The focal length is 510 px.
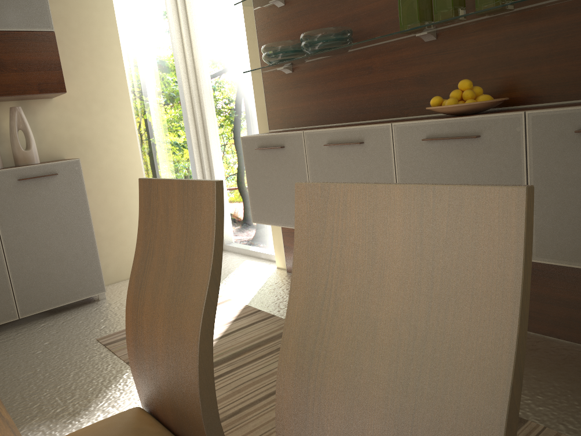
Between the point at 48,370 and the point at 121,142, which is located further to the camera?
the point at 121,142

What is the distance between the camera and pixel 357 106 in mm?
2923

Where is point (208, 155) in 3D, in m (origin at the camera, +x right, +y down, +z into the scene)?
(-0.73, -0.55, 4.58)

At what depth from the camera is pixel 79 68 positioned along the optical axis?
3797 millimetres

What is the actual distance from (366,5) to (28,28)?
2139 millimetres

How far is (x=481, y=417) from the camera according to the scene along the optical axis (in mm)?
547

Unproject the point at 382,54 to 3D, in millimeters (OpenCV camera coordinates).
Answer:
(484, -863, 2716)

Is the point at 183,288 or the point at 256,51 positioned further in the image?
the point at 256,51

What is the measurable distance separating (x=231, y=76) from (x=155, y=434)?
337cm

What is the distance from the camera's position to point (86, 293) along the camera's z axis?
3608 millimetres

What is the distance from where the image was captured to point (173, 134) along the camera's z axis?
4434 mm

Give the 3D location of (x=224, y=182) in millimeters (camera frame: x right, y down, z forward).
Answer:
(-579, -313, 4507)

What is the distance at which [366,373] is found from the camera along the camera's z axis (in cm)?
66

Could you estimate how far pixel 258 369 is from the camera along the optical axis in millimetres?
2373

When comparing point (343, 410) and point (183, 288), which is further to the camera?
point (183, 288)

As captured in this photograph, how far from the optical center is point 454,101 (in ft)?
6.96

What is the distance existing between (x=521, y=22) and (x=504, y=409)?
204 cm

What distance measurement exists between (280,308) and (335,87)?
1.36 metres

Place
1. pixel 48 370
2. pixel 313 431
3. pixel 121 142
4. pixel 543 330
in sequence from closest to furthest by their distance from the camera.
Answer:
pixel 313 431 → pixel 543 330 → pixel 48 370 → pixel 121 142

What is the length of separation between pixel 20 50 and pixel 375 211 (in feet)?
10.9

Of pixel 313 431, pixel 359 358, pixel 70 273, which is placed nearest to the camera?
pixel 359 358

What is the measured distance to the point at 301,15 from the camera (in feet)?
10.2

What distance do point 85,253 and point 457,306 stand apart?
3414mm
